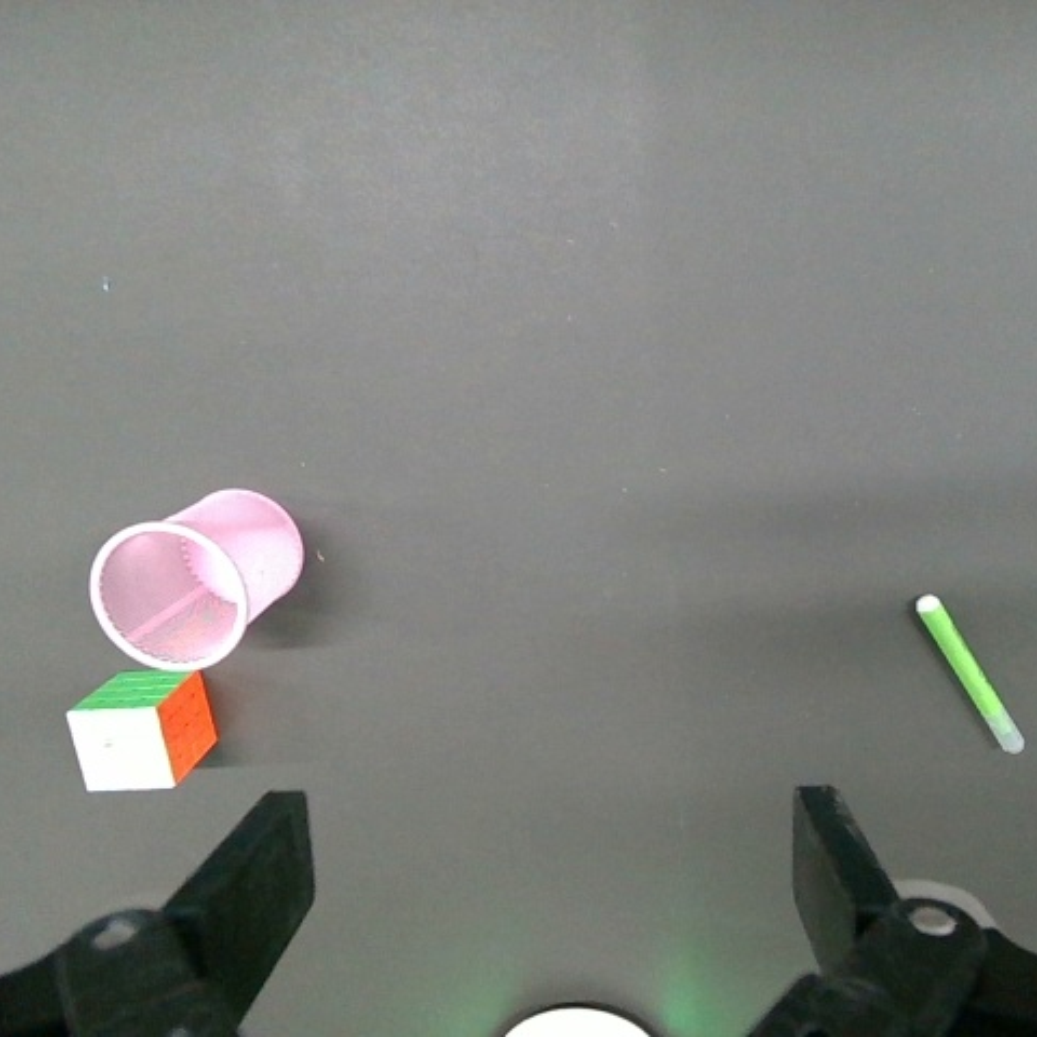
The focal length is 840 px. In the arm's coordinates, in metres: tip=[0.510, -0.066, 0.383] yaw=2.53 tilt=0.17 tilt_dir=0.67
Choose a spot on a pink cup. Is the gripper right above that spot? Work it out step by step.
Pink cup: pixel (180, 584)
Going straight down, the gripper lands at: (619, 476)
Error right in the picture ~ -0.277 m
Error up in the picture ~ -0.058 m
Picture right, in the arm's axes = (cos(yaw), sin(yaw)) = (cos(2.53), sin(2.53)) = (-0.819, 0.574)
Picture up, in the arm's axes = (-sin(yaw), cos(yaw)) = (-0.574, -0.819)
Move = error right * picture right + error up * picture up = -0.277 * (-0.819, 0.574) + (-0.058) * (-0.574, -0.819) = (0.260, -0.111) m
New position = tip + move = (0.510, -0.066) + (0.260, -0.111) = (0.770, -0.177) m
Distance to move = sqrt(0.260**2 + (-0.111)**2) = 0.283 m
Lined up (within 0.02 m)? 0.283 >= 0.02, so no
